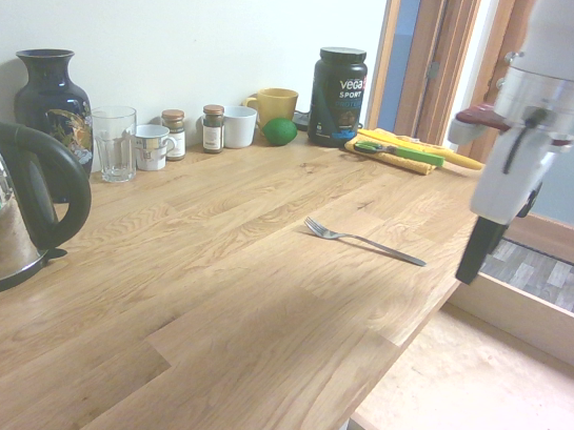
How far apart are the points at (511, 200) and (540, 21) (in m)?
0.164
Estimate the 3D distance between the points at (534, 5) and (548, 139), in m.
0.127
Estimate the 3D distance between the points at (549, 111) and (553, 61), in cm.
4.4
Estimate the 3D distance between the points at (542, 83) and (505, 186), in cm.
10.2
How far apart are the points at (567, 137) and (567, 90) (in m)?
0.056
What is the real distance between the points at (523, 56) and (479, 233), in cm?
17.9
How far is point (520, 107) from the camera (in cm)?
39.0
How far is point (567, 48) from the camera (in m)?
0.357
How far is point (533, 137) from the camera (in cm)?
36.1
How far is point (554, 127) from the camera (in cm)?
37.7
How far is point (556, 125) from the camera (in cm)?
37.6
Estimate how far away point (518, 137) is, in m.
0.344
